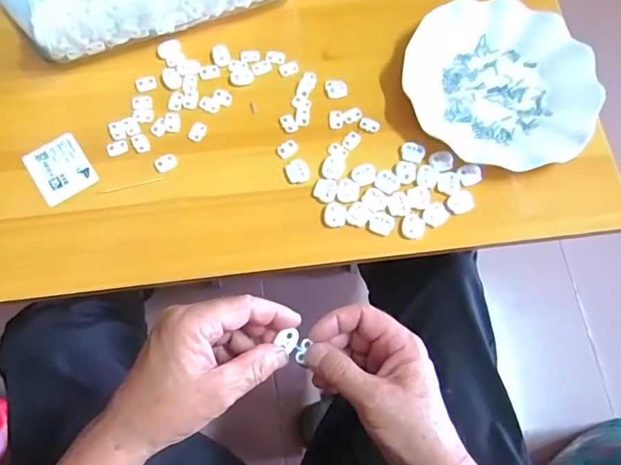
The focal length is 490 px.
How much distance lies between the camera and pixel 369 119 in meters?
0.48

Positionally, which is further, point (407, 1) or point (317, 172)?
point (407, 1)

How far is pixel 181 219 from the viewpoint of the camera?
0.42m

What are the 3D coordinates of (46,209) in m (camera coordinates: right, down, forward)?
(-0.236, -0.021, 0.428)

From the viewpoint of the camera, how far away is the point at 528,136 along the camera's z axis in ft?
1.54

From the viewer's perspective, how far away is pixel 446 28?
1.632ft

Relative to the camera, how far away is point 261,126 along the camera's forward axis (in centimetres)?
47.0

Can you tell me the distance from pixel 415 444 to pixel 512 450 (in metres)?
0.20

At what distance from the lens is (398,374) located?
1.111 ft

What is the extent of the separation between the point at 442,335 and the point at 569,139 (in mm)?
220

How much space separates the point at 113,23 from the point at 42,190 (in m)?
0.17

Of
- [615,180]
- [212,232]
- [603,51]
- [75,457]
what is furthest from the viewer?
[603,51]

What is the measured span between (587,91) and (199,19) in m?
0.38

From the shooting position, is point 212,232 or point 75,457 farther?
point 212,232

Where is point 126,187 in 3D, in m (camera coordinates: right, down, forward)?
(-0.169, -0.041, 0.440)

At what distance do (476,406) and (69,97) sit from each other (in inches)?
19.64

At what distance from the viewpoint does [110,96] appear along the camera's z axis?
468mm

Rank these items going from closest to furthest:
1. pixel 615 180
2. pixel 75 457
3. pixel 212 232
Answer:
1. pixel 75 457
2. pixel 212 232
3. pixel 615 180

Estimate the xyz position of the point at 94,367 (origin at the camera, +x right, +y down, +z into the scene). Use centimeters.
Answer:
(-21.5, 13.4, 46.9)

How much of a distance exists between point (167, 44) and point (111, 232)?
0.663 feet

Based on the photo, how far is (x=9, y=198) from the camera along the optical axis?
42.7 centimetres

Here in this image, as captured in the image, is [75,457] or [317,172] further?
[317,172]

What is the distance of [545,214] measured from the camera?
1.540 ft
